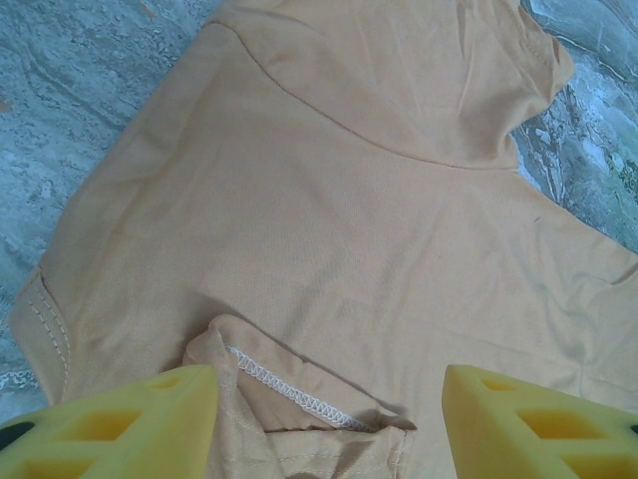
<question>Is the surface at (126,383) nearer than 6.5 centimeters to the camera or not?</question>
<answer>no</answer>
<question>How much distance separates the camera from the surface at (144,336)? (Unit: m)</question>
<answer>0.145 meters</answer>
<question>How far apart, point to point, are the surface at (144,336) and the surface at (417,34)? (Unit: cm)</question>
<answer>20.0 centimeters</answer>
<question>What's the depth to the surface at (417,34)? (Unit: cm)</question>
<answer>21.1 centimeters</answer>
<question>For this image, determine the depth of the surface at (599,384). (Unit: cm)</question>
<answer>28.1 centimeters</answer>
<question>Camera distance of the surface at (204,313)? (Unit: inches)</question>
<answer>6.1 inches</answer>
